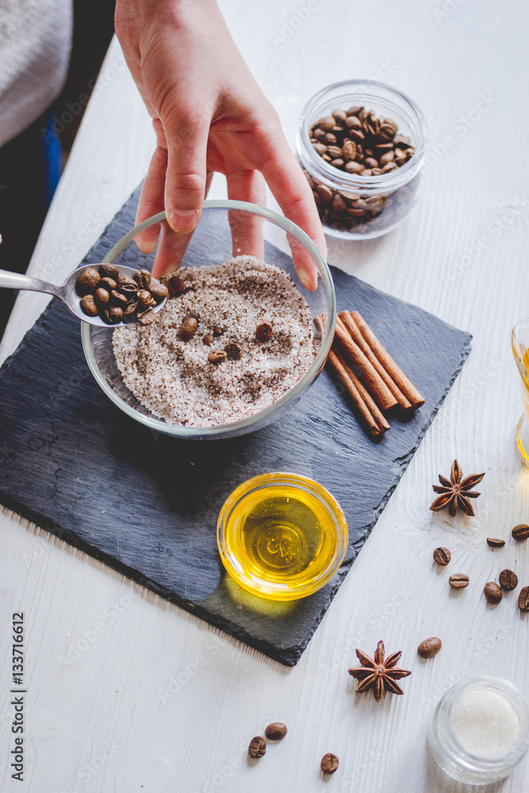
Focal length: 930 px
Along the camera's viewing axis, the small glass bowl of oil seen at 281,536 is 52.7 cm out.
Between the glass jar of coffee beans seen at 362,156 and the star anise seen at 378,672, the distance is 30.1 cm.
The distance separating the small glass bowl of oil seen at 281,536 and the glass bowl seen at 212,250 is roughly 17.9 cm.
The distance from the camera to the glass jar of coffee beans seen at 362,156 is 56.5 cm.
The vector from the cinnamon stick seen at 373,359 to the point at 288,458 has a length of 7.9 cm.
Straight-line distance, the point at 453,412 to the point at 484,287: 8.5 cm.
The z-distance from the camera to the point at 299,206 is 53.6 cm.
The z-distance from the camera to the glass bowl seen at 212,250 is 57.0 cm.
